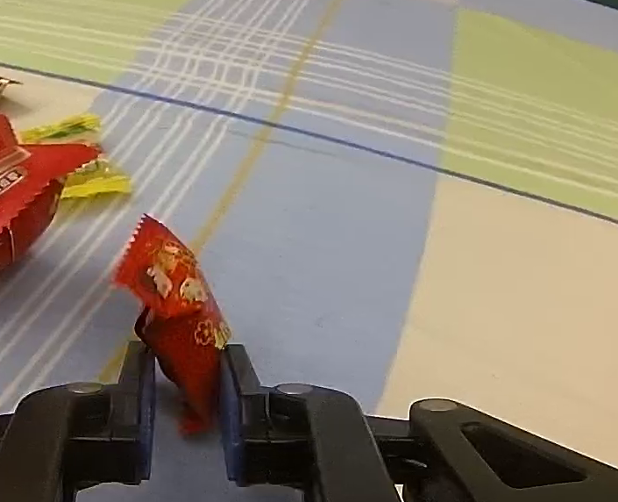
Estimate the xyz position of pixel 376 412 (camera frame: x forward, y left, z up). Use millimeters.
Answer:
(177, -19, -44)

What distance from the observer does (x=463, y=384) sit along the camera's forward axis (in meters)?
0.186

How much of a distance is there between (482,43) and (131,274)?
0.910ft

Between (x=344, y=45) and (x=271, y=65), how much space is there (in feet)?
0.151

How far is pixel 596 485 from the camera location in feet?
0.232

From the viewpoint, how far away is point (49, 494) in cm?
6.5

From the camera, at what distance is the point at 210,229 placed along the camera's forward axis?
220mm

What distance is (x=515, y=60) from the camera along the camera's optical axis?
0.338 meters

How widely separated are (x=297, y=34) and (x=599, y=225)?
179 mm

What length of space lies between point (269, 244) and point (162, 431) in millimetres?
82

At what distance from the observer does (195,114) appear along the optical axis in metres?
0.268

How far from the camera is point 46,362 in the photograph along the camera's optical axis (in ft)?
0.568

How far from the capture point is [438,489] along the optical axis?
81 mm

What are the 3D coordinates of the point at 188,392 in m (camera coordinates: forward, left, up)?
(0.141, 0.026, -0.031)

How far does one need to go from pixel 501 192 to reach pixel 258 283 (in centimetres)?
10.9

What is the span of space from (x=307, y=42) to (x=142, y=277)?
22.0 centimetres

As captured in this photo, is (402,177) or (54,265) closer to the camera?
(54,265)

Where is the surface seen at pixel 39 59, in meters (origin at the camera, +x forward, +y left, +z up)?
(0.292, 0.129, 0.093)

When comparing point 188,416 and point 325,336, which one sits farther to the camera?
point 325,336

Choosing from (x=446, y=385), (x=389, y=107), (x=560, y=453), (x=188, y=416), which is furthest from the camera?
(x=389, y=107)

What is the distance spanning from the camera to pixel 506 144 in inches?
10.89

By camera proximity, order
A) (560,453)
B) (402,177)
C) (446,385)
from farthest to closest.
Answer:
(402,177), (446,385), (560,453)

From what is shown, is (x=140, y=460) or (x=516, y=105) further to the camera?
(x=516, y=105)
